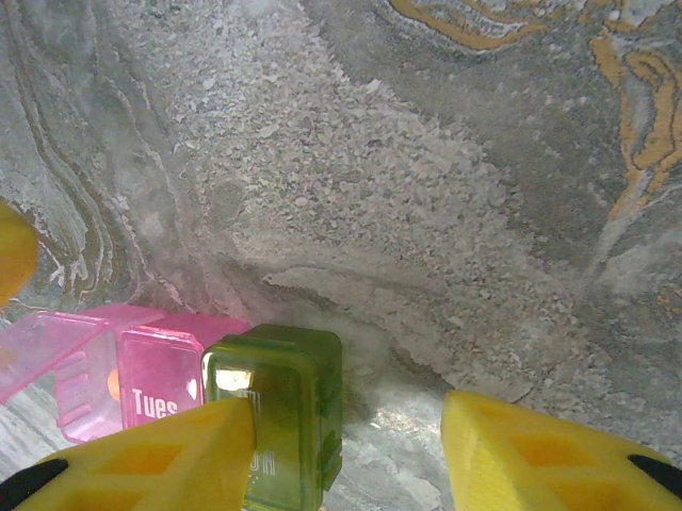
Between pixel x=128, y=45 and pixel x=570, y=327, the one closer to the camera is pixel x=570, y=327.
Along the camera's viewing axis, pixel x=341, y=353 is 11.0 centimetres out.
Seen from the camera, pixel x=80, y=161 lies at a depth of 13.6 centimetres.
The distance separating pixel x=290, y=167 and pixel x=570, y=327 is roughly 7.6 centimetres.
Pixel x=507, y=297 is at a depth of 9.2 centimetres.
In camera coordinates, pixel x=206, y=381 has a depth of 9.5 centimetres.
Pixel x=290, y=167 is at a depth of 10.8 centimetres.
